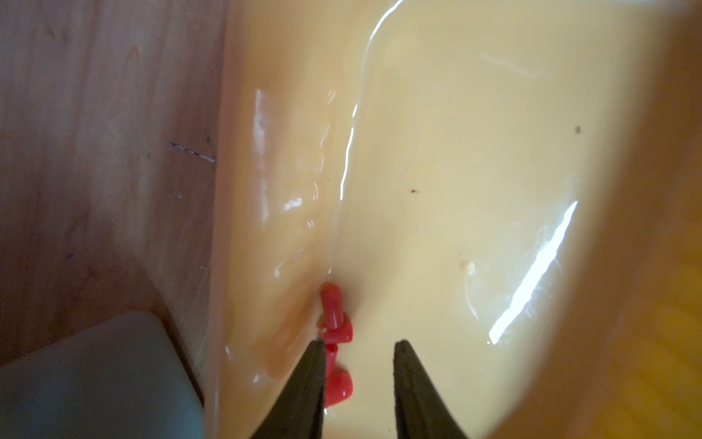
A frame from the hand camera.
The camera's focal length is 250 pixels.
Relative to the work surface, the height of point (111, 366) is 4 cm.
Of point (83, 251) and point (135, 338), point (83, 251) is lower.
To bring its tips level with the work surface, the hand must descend 4 cm.
